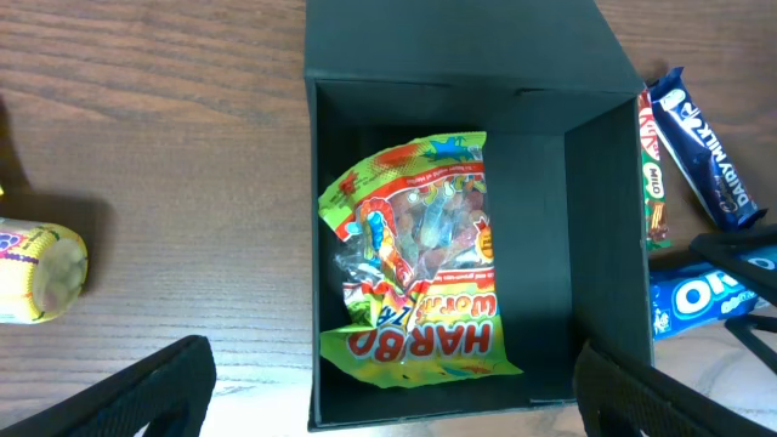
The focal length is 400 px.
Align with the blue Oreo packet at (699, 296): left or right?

right

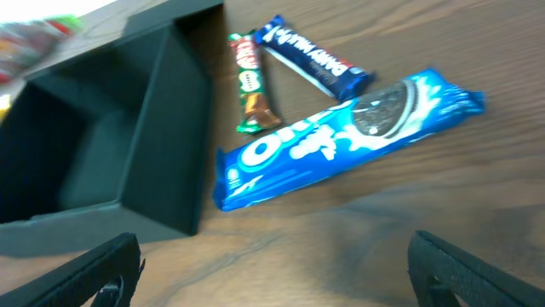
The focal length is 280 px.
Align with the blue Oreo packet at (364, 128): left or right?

right

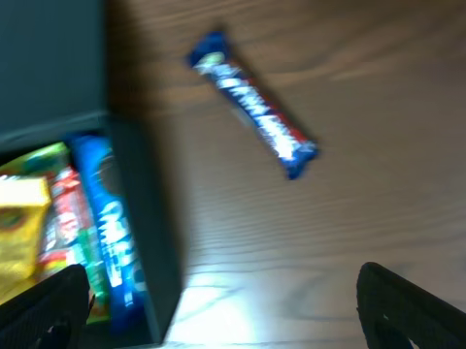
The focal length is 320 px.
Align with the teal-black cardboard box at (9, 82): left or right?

left

